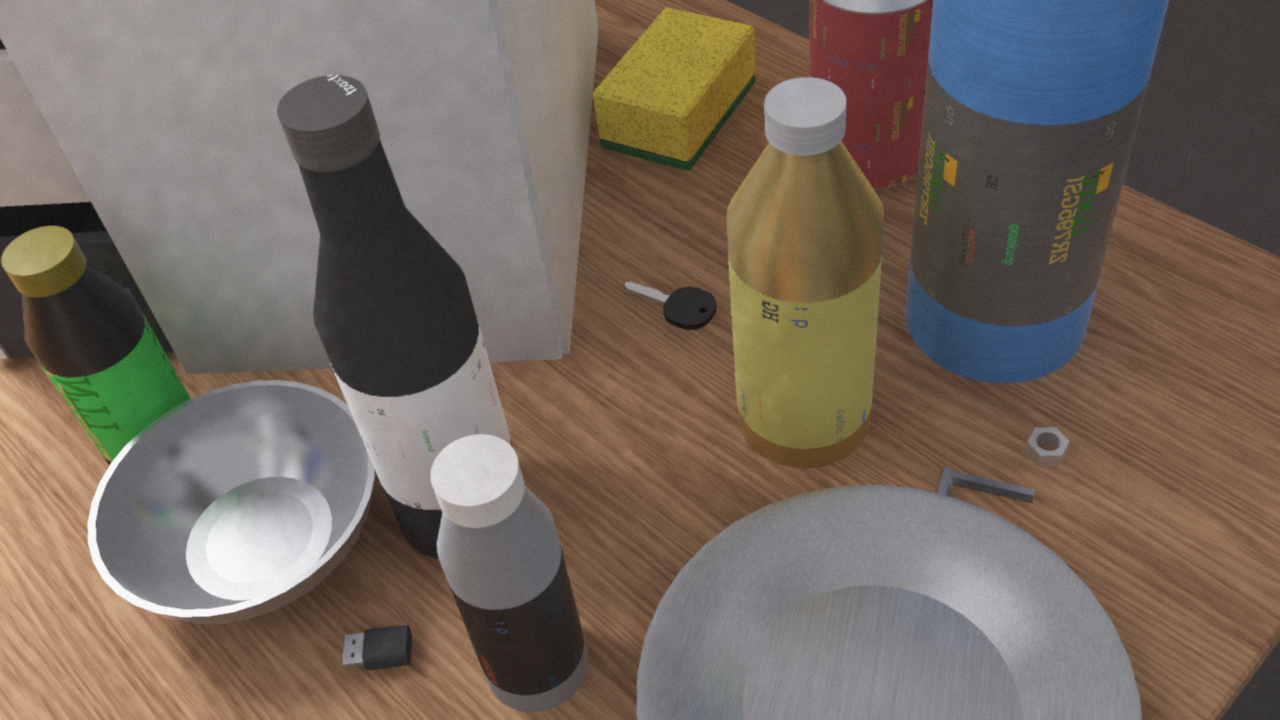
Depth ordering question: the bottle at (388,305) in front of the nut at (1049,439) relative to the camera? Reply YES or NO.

YES

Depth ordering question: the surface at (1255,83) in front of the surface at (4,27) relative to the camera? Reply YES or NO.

NO

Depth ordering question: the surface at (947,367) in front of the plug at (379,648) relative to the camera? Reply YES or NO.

NO

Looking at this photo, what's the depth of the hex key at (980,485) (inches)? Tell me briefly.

About 22.1 inches.

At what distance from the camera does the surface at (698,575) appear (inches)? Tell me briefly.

Looks like 20.9 inches.

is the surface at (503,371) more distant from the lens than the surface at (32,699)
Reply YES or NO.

YES

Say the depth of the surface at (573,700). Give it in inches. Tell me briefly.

20.3 inches.

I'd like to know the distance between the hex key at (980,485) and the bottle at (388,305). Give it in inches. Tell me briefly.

About 10.8 inches.

